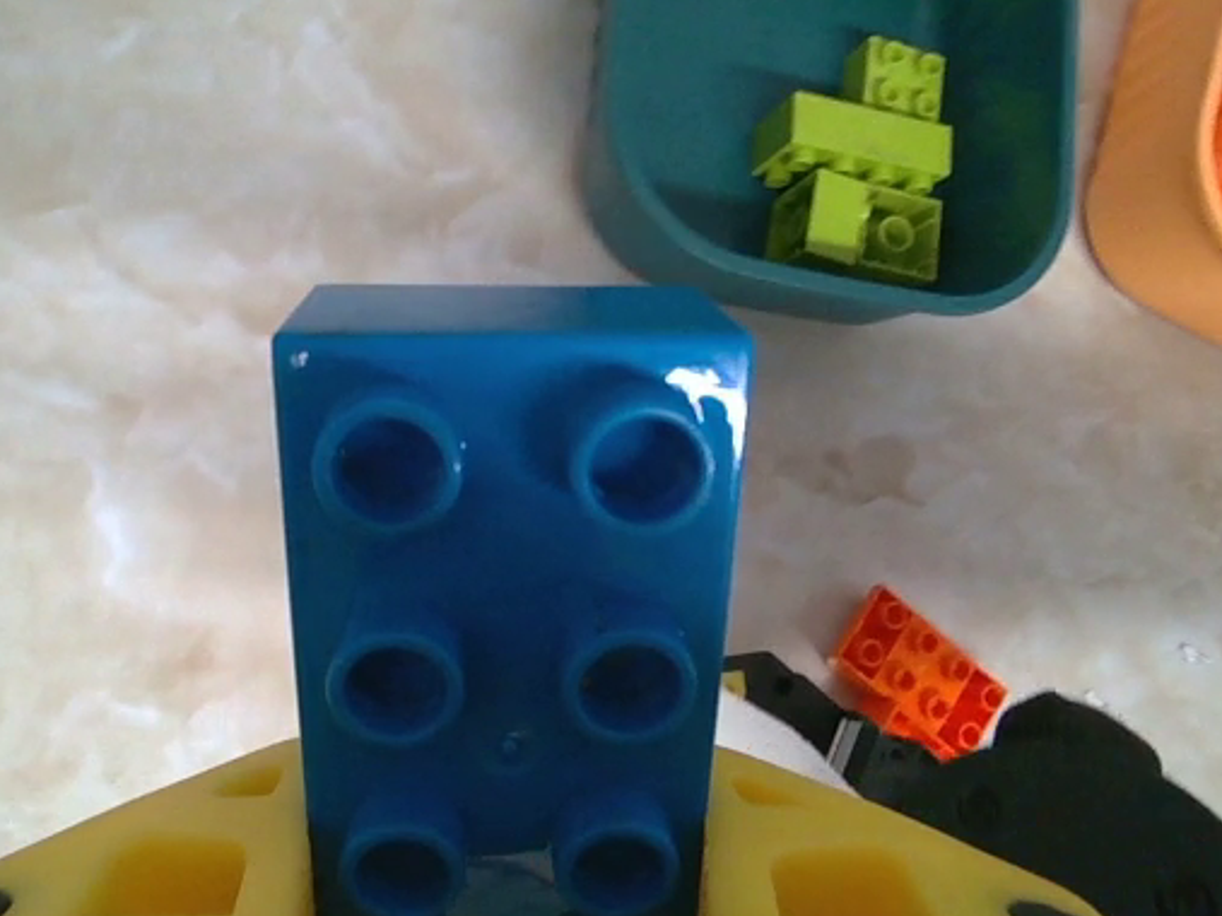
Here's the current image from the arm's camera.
<question>The small green brick at x=893, y=78: how wide?</question>
<answer>2.5 centimeters</answer>
<question>Which sits closer to the camera, the blue lego at x=512, y=459 or the teal tray, in this frame?</question>
<answer>the blue lego</answer>
<question>From end to end, how long is the small green brick at x=893, y=78?</question>
<answer>3.8 centimeters</answer>
<question>Using depth, how far is the small green brick at x=893, y=78 from the teal tray at x=726, y=18?</question>
<answer>6.7 centimeters</answer>
<question>Camera-to-small green brick at x=893, y=78 range?</question>
<answer>35.4 centimeters</answer>
